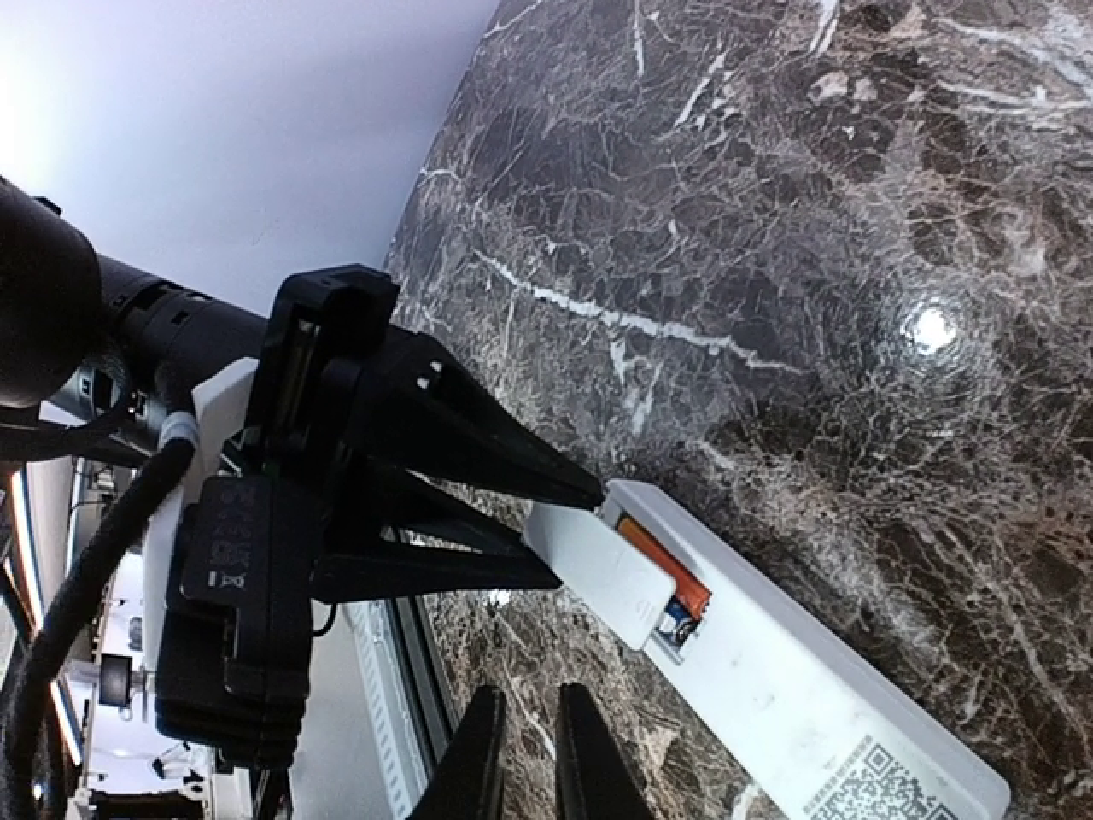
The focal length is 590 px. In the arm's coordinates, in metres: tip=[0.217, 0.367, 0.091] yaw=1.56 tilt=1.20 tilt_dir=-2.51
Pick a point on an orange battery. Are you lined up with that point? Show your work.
Orange battery: pixel (692, 593)
Spot straight below the gripper: (532, 708)
Offset right in the picture ~ -0.017 m, ignoring height (the point only appears right of the landing spot because of the viewpoint)
Offset up in the picture ~ 0.024 m
Picture right, in the arm's axes = (cos(yaw), sin(yaw)) = (cos(1.56), sin(1.56)) = (0.011, 1.000)
Picture up, in the arm's axes = (-sin(yaw), cos(yaw)) = (-1.000, 0.011)
Move = offset right * picture right + offset up * picture up = -0.017 * (0.011, 1.000) + 0.024 * (-1.000, 0.011) = (-0.024, -0.017) m
New position = tip + move = (0.217, 0.367) + (-0.024, -0.017) = (0.193, 0.350) m
Distance to move = sqrt((-0.024)**2 + (-0.017)**2) = 0.029 m
Lined up (within 0.02 m)? 0.029 >= 0.02, so no
